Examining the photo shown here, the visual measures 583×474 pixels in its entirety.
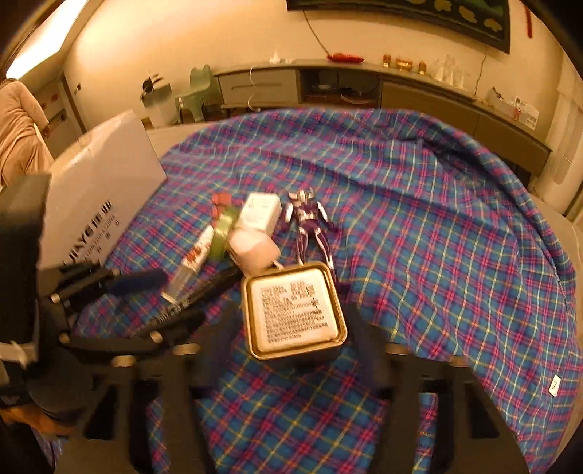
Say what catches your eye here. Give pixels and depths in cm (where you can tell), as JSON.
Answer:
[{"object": "low TV cabinet", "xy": [328, 84], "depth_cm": 120.7}, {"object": "small white tag", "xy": [555, 387]}, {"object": "square gold tin", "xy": [294, 310], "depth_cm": 10.3}]

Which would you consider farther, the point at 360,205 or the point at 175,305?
the point at 360,205

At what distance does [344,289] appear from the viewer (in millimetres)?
152

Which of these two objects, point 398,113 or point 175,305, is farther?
point 398,113

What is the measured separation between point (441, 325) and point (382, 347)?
0.283ft

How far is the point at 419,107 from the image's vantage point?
870 millimetres

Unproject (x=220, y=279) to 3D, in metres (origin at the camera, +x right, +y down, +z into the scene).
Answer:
(-0.055, 0.025, 0.168)

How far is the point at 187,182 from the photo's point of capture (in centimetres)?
27.3

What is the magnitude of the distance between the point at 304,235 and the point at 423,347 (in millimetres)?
125

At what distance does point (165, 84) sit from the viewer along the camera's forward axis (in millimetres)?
1482

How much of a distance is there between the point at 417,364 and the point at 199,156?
0.360 meters

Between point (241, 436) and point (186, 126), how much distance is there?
1.851 feet

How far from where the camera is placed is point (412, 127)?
23.2 centimetres

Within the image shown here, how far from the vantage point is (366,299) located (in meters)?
0.132

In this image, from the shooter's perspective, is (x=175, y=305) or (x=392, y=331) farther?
(x=175, y=305)

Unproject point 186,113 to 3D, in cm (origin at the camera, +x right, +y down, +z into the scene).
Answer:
(-98.8, -126.5, 166.8)

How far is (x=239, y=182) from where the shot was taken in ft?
0.817

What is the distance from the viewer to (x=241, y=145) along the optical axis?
313 mm
